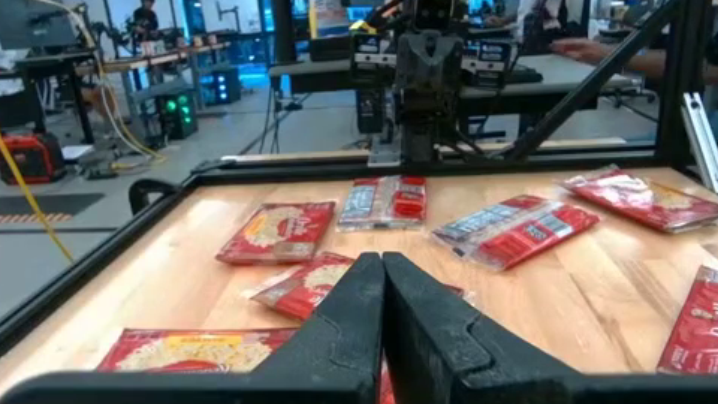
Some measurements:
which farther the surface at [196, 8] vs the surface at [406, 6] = The surface at [196, 8].
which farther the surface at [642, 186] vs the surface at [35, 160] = The surface at [35, 160].
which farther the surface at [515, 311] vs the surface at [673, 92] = The surface at [673, 92].
